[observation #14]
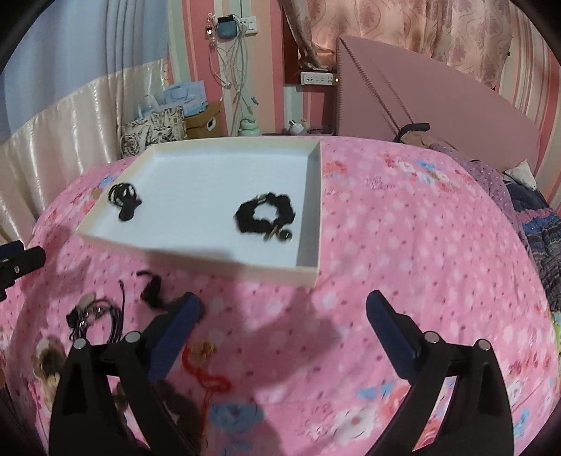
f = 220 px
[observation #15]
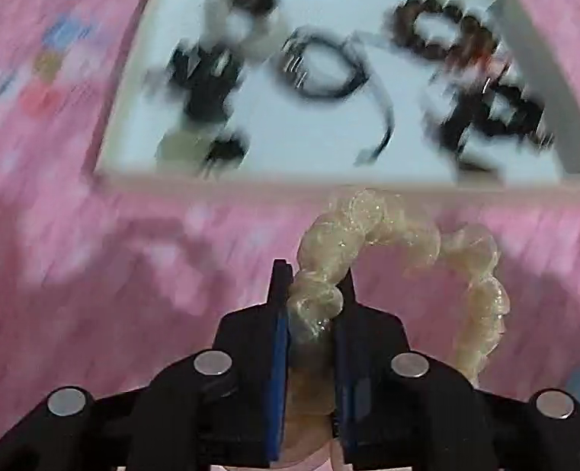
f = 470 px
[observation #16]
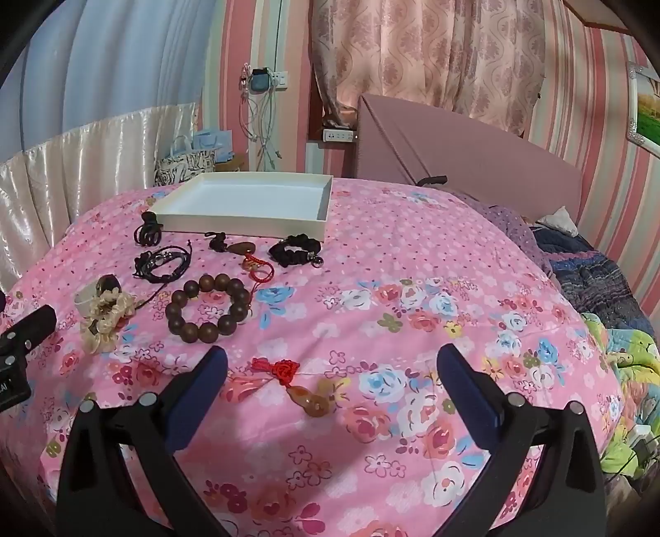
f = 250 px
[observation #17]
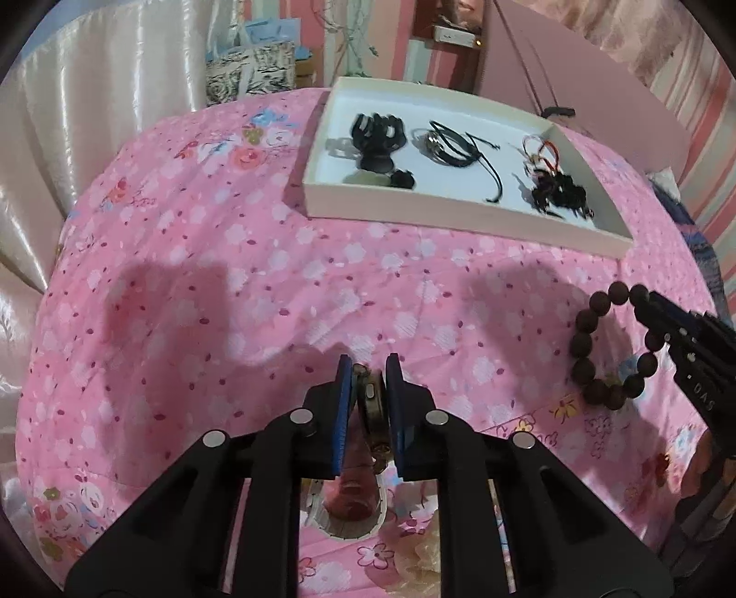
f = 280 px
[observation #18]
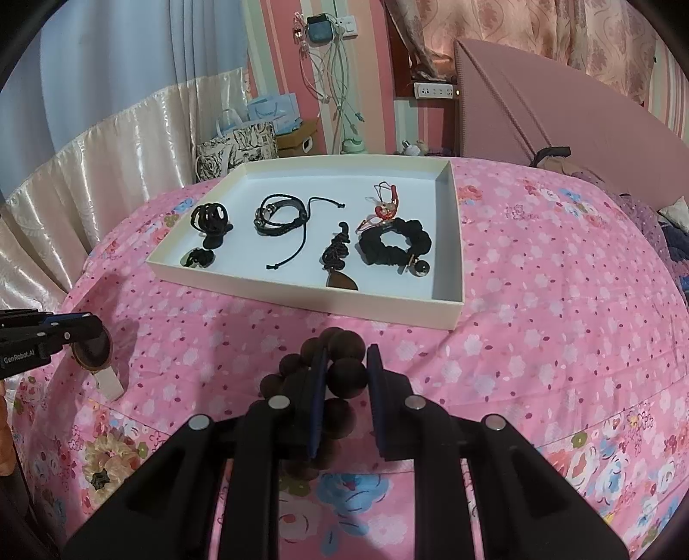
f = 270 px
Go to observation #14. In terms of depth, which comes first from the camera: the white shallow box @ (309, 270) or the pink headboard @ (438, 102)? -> Closer: the white shallow box
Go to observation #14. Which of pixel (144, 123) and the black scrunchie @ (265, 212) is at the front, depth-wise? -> The black scrunchie @ (265, 212) is the nearer one.
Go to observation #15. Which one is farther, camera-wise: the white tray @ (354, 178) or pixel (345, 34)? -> Pixel (345, 34).
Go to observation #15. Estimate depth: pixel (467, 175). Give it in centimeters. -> I'd estimate 29.6 centimetres.
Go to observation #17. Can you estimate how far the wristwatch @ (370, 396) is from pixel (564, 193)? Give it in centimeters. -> Somewhere around 29.2 centimetres.
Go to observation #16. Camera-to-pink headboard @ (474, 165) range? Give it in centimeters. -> Around 114.2 centimetres.
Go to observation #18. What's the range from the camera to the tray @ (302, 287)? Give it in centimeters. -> 19.2 centimetres, roughly.
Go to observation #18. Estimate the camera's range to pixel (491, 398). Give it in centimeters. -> Its depth is about 14.4 centimetres.
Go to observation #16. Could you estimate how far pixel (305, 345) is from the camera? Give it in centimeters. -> It's about 22.1 centimetres away.
